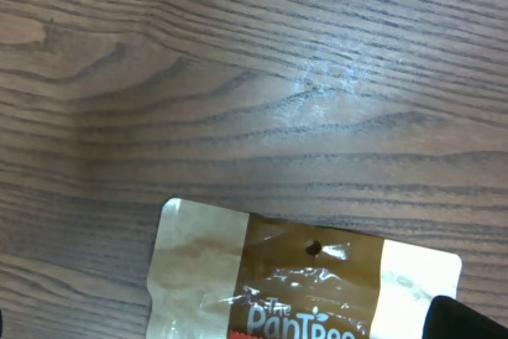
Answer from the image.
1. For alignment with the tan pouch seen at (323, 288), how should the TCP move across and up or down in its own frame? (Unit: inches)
right: 2.3 inches, down: 2.4 inches
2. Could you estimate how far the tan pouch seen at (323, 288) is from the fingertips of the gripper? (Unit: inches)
~4.6 inches
